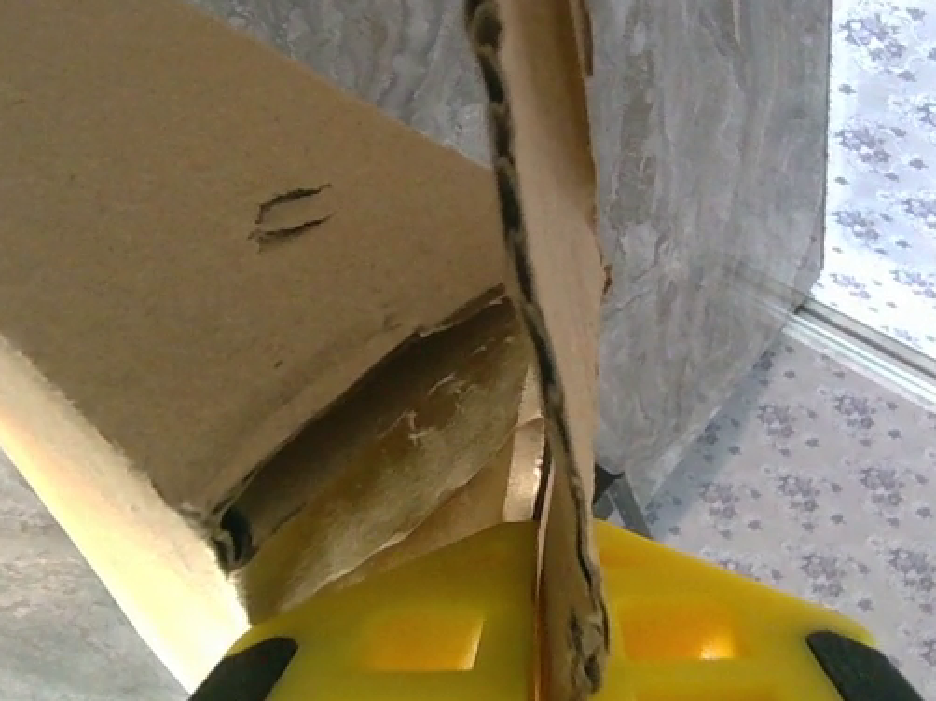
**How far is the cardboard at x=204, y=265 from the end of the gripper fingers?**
5.8 centimetres from the fingertips.

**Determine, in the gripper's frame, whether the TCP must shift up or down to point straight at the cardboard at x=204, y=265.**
You'd move up.

